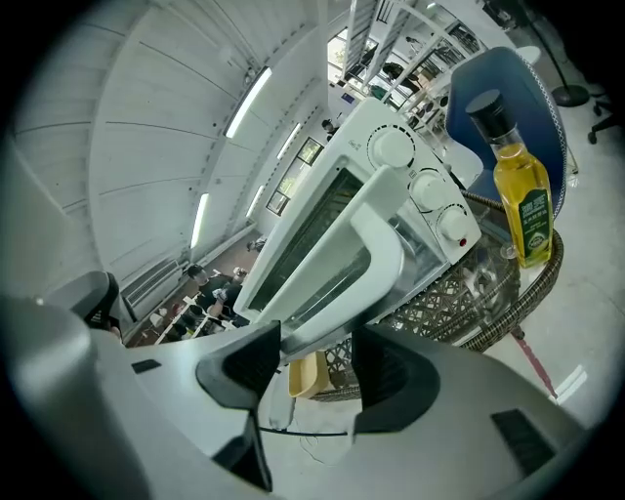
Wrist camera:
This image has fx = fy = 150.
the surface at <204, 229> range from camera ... 129.3 inches.
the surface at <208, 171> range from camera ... 83.4 inches.
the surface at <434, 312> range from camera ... 7.8 inches.
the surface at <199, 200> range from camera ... 80.1 inches.
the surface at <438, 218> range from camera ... 5.9 inches.
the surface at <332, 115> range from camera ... 145.5 inches.
